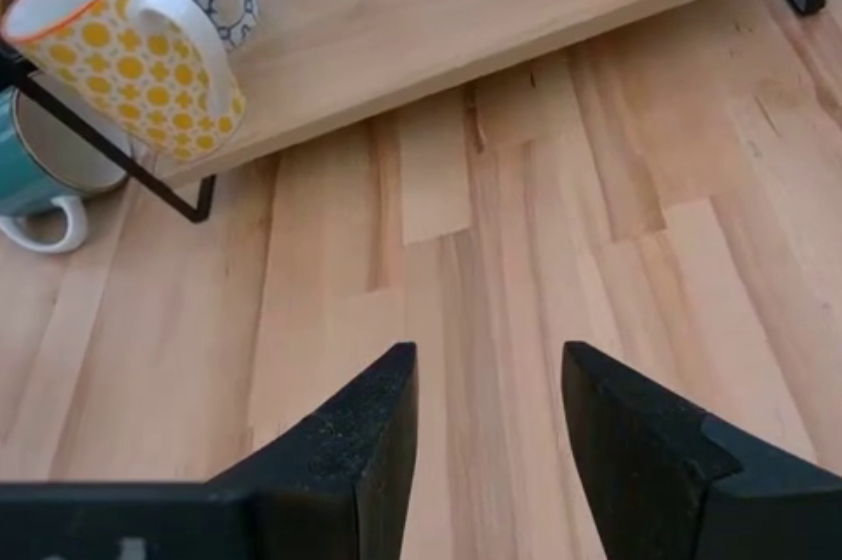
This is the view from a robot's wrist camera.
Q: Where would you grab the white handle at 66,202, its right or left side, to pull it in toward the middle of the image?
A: right
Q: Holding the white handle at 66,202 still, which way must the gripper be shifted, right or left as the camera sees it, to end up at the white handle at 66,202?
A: left
